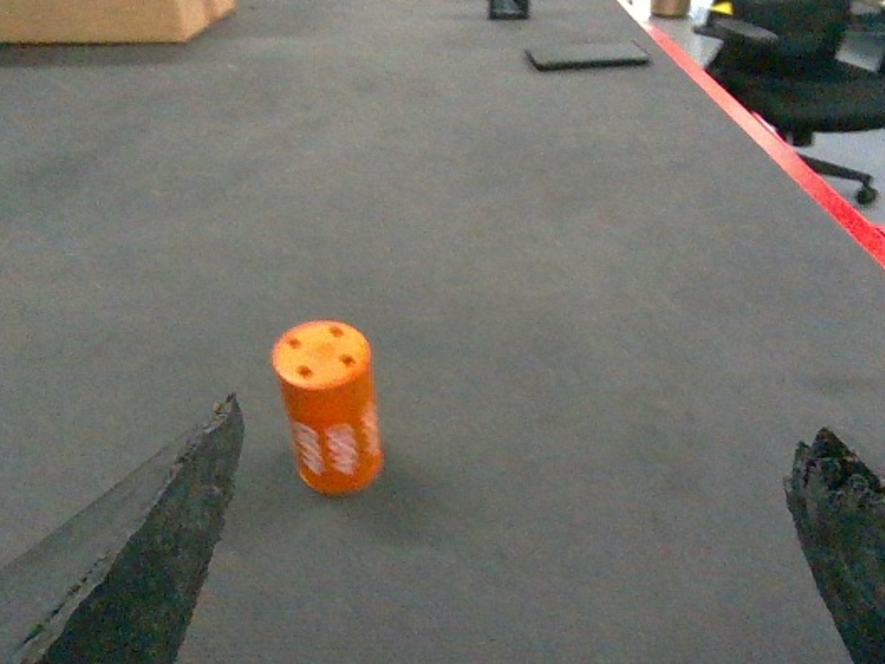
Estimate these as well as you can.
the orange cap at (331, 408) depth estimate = 310 mm
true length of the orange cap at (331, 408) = 90 mm
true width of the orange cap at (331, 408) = 42 mm
